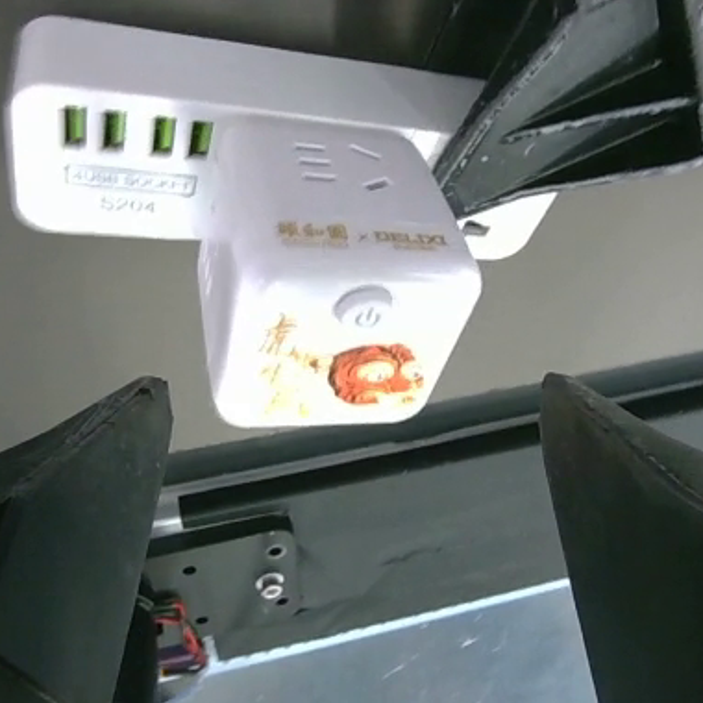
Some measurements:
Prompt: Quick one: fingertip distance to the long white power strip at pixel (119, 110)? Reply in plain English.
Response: Around 9.5 cm, I'd say.

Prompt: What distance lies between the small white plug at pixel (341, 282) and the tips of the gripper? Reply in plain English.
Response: Approximately 2.5 cm.

